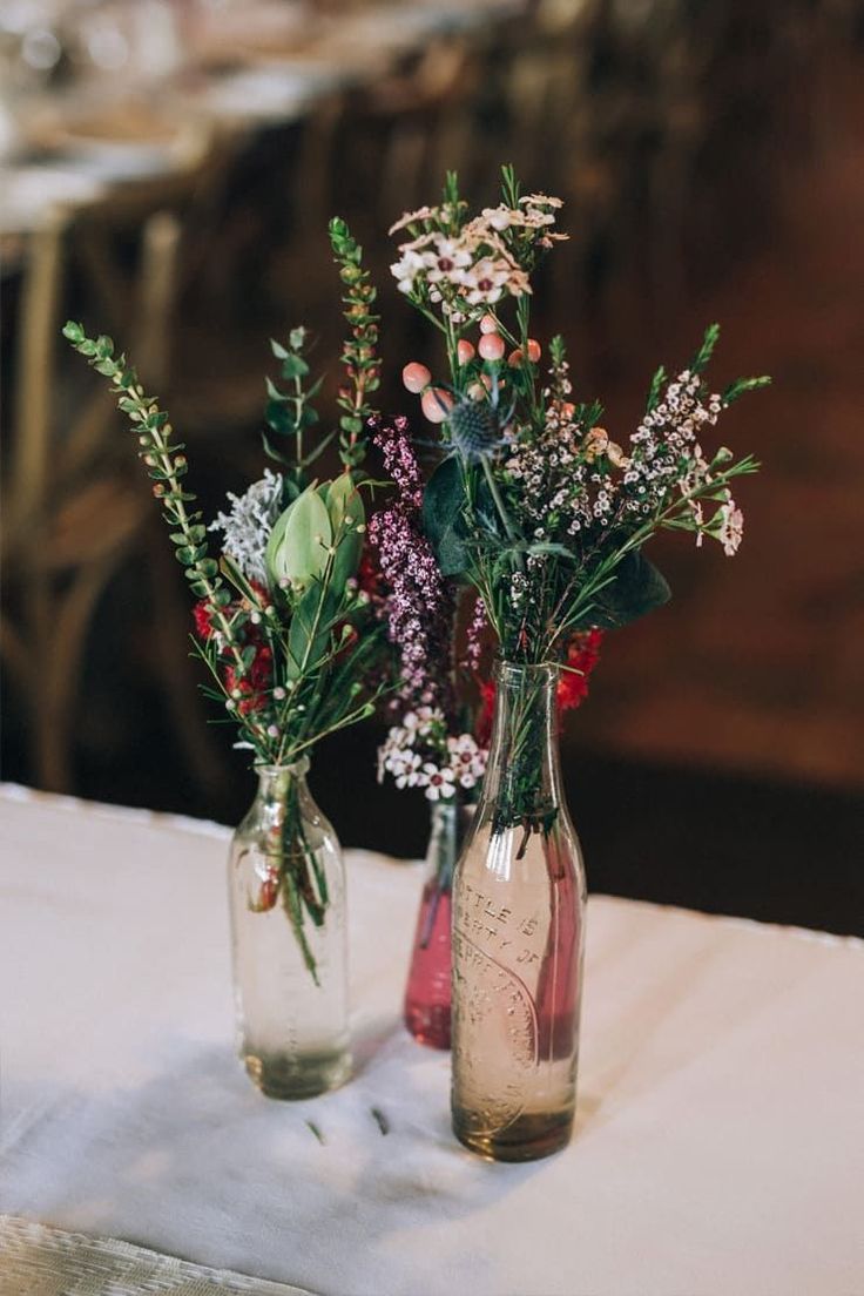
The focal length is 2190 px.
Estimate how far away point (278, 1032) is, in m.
1.083
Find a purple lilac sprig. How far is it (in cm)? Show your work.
Location: (422, 638)
Endpoints: (392, 420), (441, 798)
Size in the image = sqrt((441 - 392)**2 + (798 - 420)**2) = 381 px
Real size ~ 17.6 cm
Depth = focal length * real size / size in the image = 2190 * 17.6 / 381 = 101.2 cm
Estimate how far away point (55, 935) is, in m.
1.243
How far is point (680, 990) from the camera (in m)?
1.200
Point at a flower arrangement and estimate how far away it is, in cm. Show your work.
Location: (282, 568)
Endpoints: (312, 972), (333, 221)
Size in the image = sqrt((333 - 312)**2 + (972 - 221)**2) = 751 px
Real size ~ 34.7 cm
Depth = focal length * real size / size in the image = 2190 * 34.7 / 751 = 101.2 cm
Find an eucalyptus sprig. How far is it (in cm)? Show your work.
Location: (164, 478)
Endpoints: (72, 321), (245, 670)
Size in the image = sqrt((245 - 72)**2 + (670 - 321)**2) = 390 px
Real size ~ 17.4 cm
Depth = focal length * real size / size in the image = 2190 * 17.4 / 390 = 97.7 cm
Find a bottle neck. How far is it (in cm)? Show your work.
Location: (524, 749)
Endpoints: (521, 824), (527, 667)
Size in the image = sqrt((527 - 521)**2 + (824 - 667)**2) = 157 px
Real size ~ 7.1 cm
Depth = focal length * real size / size in the image = 2190 * 7.1 / 157 = 99.0 cm
